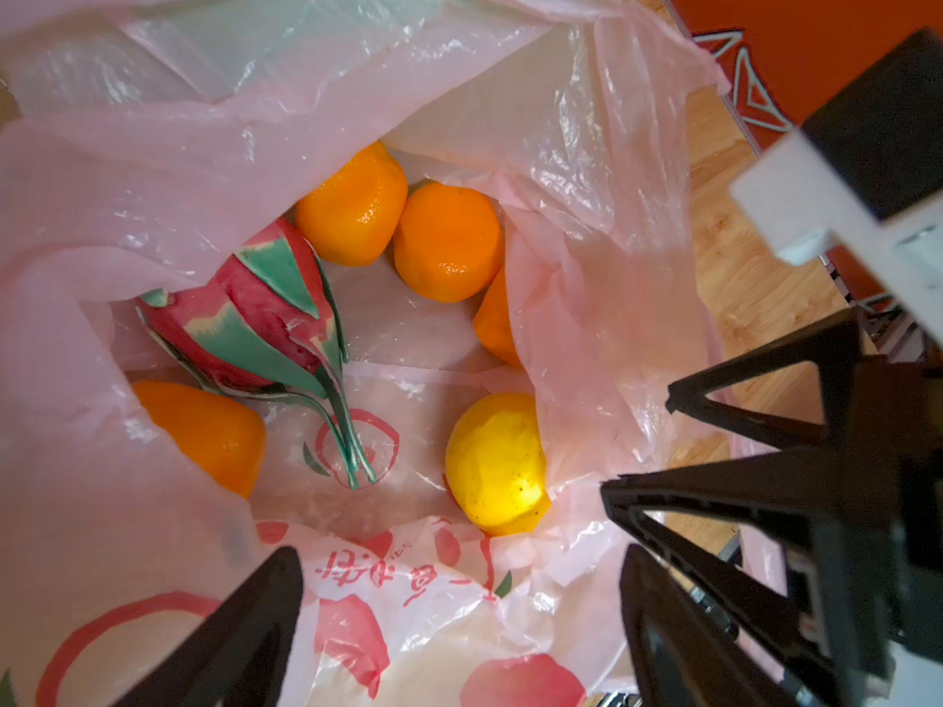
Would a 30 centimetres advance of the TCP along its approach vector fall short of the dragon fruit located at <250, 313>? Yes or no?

No

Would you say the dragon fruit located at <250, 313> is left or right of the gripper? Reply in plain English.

That's left.

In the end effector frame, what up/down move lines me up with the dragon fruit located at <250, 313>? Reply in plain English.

Move 1.6 centimetres up.

